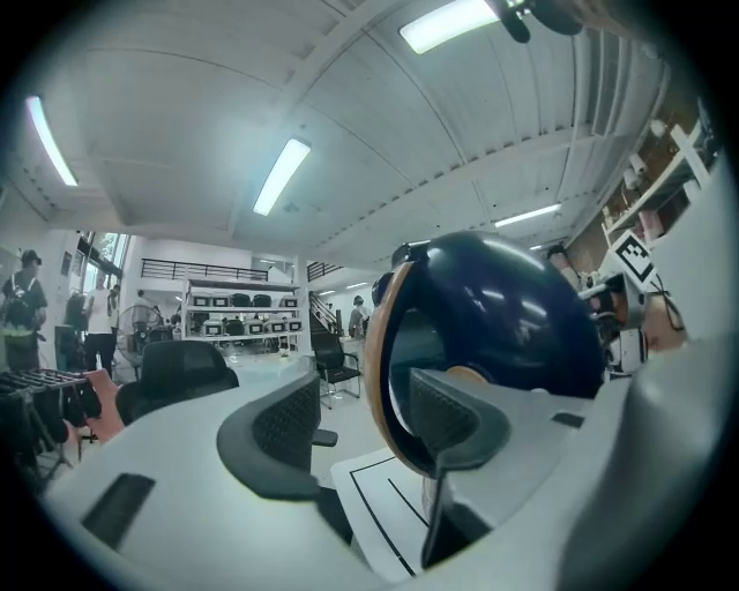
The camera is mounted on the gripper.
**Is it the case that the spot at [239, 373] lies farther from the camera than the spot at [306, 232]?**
Nope.

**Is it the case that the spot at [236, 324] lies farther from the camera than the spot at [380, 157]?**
Yep.

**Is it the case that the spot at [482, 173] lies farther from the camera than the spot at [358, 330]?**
Nope.

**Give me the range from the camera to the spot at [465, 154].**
1.58 m.

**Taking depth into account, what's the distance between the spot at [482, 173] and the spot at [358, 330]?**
3.21 m.

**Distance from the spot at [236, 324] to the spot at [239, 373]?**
0.91 m.

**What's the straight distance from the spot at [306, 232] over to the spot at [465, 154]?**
2.88 m.

